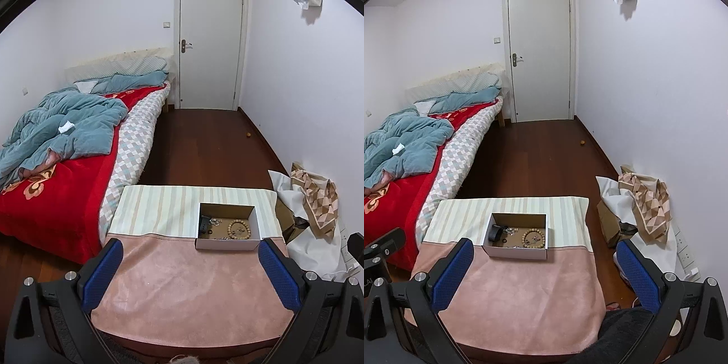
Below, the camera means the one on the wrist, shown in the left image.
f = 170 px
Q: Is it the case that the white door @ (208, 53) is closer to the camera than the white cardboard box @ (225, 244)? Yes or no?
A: No.
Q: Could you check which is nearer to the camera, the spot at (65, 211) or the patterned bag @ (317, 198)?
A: The spot at (65, 211) is nearer.
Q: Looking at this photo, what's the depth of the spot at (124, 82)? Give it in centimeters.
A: Roughly 167.8 centimeters from the viewpoint.
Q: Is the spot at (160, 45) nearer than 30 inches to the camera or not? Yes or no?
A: No.
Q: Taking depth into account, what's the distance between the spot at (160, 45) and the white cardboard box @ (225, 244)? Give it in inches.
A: Just about 91.0 inches.
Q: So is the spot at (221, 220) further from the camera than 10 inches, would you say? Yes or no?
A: Yes.
